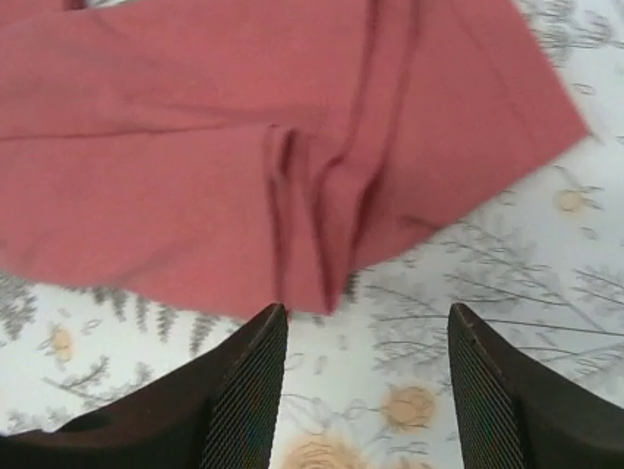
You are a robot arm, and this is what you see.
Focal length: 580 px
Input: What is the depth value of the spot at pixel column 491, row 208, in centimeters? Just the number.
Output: 22.0
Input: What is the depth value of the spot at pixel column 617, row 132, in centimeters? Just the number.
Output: 20.0
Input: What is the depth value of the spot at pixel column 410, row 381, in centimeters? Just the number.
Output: 23.6
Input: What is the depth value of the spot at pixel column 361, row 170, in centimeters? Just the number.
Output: 21.9
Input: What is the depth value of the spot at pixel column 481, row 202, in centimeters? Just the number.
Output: 21.9
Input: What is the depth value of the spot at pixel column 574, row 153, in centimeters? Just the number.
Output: 20.7
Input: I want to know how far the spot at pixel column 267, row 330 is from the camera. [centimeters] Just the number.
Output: 12.4
